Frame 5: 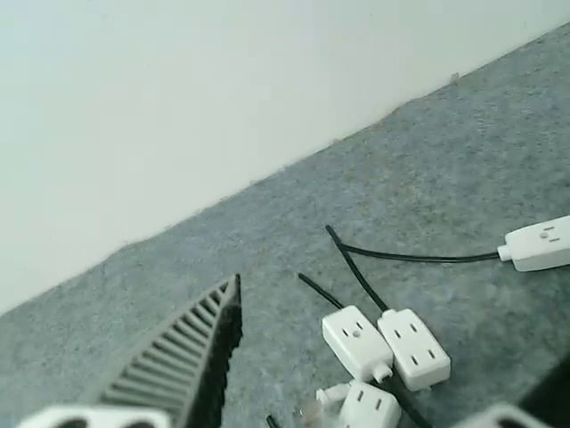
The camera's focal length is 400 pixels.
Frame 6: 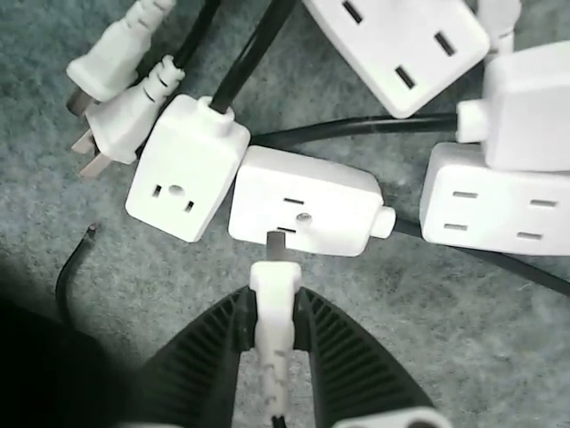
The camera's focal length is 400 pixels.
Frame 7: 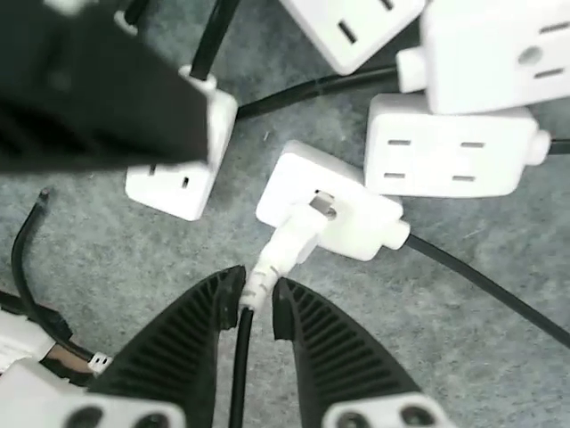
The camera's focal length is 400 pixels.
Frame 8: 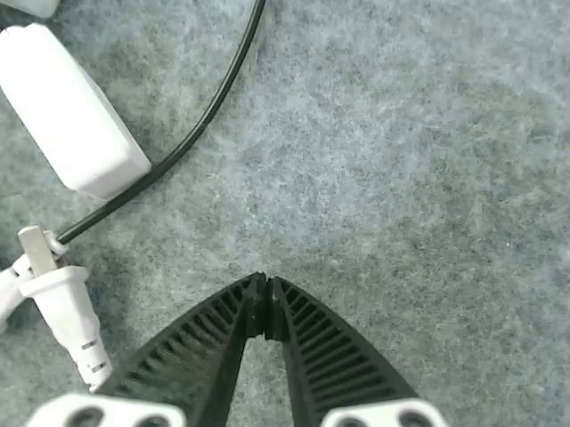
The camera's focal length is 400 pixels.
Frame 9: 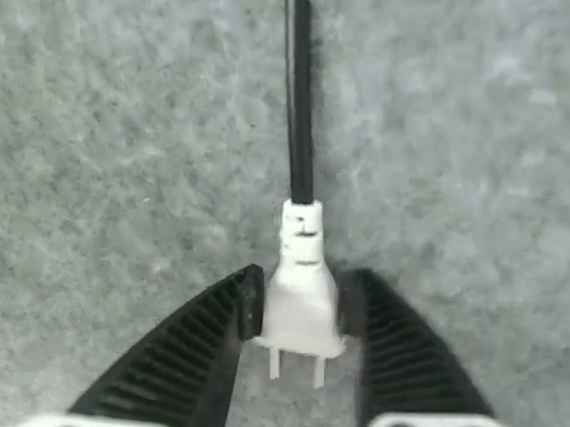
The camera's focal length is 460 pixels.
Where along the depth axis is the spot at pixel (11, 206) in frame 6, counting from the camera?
That's 19.7 centimeters.
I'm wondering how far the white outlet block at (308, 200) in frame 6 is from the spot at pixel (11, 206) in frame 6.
approx 15.4 centimeters
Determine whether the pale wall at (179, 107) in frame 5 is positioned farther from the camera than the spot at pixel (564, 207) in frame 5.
yes
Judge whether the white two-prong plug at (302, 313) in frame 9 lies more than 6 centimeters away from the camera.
yes
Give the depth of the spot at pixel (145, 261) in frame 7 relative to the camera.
Maybe 19.1 centimeters.
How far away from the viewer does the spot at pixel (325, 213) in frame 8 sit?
The camera is 15.2 centimeters from the spot at pixel (325, 213) in frame 8.
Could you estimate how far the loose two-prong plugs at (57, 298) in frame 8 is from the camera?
Depth: 12.8 centimeters.
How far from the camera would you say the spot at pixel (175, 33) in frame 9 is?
Approximately 11.2 centimeters.
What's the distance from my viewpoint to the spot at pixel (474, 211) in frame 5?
It's 35.1 centimeters away.
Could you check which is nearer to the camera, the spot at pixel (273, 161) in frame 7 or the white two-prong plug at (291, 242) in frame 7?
It's the white two-prong plug at (291, 242) in frame 7.
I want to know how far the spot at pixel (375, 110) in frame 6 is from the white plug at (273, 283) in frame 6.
Roughly 6.6 centimeters in a straight line.
